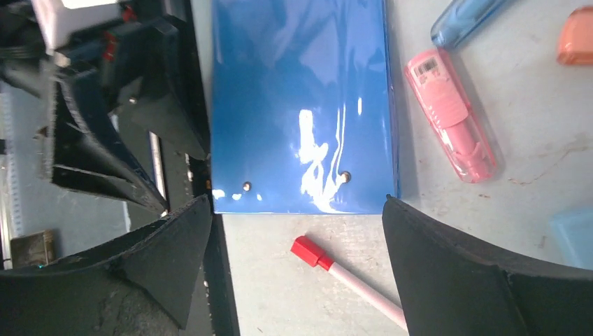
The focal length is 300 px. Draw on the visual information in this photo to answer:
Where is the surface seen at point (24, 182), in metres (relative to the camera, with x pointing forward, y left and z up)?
(0.532, 0.490, -0.025)

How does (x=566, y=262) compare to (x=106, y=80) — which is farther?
(x=106, y=80)

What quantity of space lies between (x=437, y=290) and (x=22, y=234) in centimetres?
70.9

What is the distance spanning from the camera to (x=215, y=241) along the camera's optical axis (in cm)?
30.1

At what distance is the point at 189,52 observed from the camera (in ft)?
1.034

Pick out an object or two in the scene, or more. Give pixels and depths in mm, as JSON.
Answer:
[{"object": "blue folder", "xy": [301, 105], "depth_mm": 228}, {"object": "red-capped marker", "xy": [349, 283], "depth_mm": 218}]

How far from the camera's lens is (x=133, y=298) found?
0.078 metres

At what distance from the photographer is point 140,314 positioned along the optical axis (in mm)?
82

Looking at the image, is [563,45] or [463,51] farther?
[463,51]

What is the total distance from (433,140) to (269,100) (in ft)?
0.414

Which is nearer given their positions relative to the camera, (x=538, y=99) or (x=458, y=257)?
(x=458, y=257)

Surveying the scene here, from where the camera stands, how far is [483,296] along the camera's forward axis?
0.068 m

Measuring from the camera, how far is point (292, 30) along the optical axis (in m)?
0.235

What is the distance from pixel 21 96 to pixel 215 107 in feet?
1.629

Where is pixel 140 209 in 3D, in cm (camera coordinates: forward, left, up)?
(35.3, 18.7, -4.9)

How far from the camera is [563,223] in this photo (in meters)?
0.151

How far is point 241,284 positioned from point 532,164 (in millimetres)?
245

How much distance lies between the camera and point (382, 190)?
0.196m
